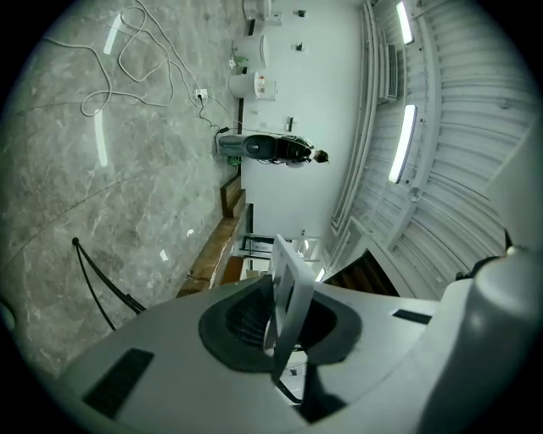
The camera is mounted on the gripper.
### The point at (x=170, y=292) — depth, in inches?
32.7 inches

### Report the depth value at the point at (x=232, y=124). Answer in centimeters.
196.1 centimeters

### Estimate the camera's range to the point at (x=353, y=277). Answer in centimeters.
215.9 centimeters

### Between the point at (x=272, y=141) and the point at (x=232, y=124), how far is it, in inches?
43.3 inches

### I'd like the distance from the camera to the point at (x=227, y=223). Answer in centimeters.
196.4 centimeters

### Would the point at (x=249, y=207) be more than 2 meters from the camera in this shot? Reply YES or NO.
YES

